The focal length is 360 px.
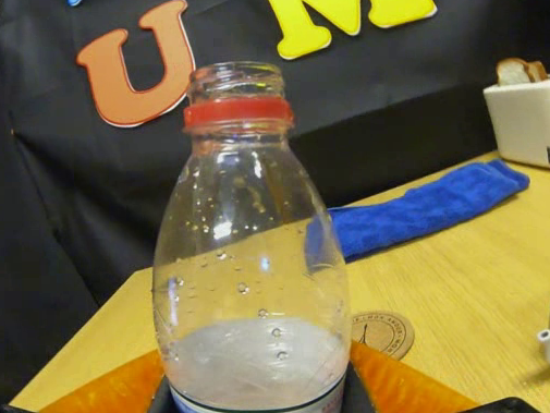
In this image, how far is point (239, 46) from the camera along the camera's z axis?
58.6cm

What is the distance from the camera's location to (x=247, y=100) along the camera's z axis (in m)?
0.09

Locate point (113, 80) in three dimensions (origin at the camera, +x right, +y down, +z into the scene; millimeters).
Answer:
(-343, -306, 633)

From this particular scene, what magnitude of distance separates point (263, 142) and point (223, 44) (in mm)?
608

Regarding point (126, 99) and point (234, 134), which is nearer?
point (234, 134)

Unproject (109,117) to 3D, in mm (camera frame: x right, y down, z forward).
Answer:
(-349, -213, 645)

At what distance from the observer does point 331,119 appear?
0.58m

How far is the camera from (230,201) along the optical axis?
0.282ft

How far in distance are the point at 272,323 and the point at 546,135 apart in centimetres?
54.6

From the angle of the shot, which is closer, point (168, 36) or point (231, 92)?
point (231, 92)

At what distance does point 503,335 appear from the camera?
0.20 metres

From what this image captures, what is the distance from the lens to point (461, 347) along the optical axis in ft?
0.69

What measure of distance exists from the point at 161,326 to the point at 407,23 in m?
0.67

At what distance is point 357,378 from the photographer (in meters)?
0.10

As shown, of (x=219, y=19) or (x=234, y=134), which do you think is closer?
(x=234, y=134)

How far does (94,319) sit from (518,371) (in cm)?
56.4

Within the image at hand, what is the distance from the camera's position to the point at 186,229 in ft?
0.29

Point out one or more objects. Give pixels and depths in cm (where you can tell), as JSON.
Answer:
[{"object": "round coaster", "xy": [383, 333], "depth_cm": 25.3}, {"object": "clear water bottle", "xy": [248, 292]}]
